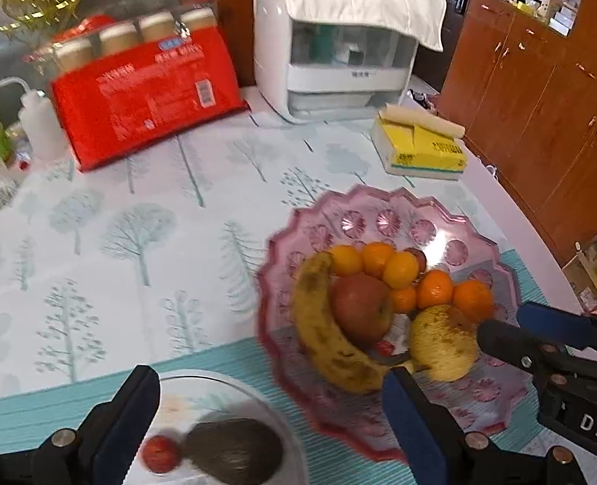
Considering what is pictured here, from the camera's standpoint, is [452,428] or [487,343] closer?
[452,428]

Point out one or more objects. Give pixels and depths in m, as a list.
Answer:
- small red fruit (160, 453): 0.204 m
- dark avocado (236, 450): 0.198 m
- red package (149, 106): 0.426 m

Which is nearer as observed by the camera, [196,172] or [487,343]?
[487,343]

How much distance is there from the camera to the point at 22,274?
31.0 centimetres

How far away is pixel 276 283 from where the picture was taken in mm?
277

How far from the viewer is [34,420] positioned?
212 mm

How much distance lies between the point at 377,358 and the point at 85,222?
0.386 metres

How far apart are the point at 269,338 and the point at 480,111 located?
84.46 inches

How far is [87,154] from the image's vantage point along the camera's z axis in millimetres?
403

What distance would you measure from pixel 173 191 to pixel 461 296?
1.199 feet

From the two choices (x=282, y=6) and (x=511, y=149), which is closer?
(x=282, y=6)

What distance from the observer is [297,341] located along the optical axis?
261mm

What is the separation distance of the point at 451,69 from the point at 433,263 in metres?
2.128

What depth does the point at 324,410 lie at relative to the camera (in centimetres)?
21.1

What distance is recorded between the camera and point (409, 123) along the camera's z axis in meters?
0.463

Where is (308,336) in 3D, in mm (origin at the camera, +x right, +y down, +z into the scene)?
(8, 72, 250)

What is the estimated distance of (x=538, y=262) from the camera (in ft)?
1.386

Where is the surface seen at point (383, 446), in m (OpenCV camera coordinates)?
(0.063, 0.138, 0.195)
